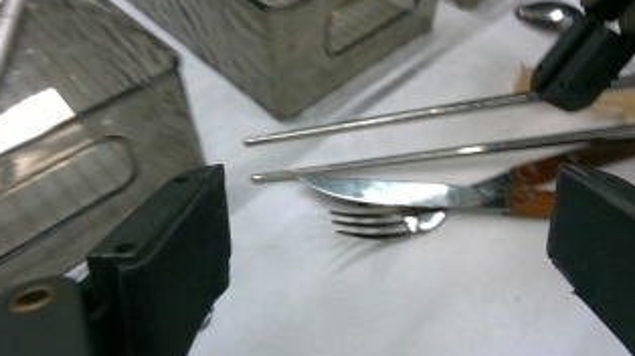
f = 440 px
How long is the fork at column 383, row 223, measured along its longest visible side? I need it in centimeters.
5.3

